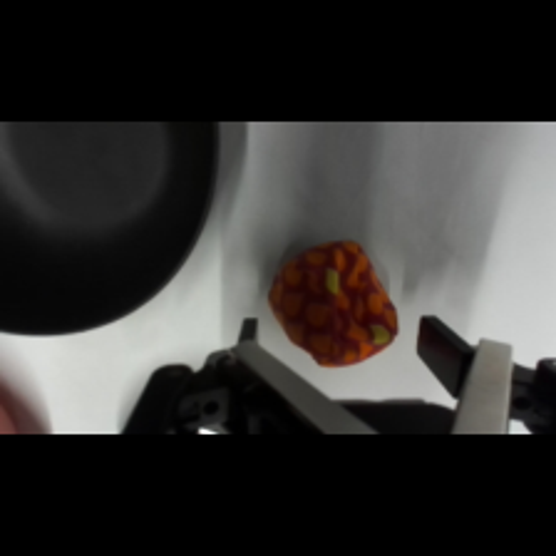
Tell me how wide the red ball is.
2.0 in
Give the 3D distance separating the black bowl at (x=88, y=224) and the red ball at (x=333, y=301).
5.7 in
